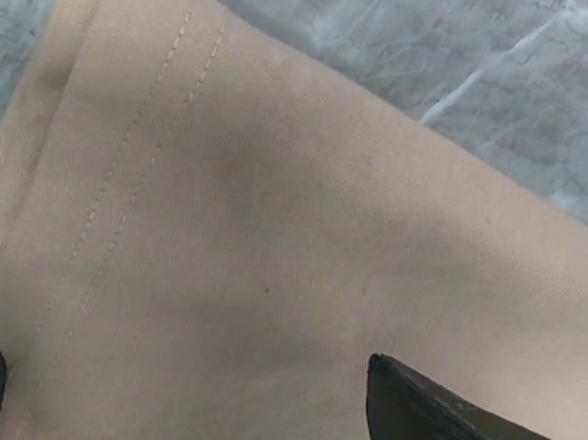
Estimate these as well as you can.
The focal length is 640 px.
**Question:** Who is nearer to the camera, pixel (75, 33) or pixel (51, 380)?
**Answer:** Pixel (75, 33)

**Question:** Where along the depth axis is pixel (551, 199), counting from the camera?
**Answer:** 169 mm

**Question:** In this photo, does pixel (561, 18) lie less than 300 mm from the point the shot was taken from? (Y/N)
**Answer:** Y

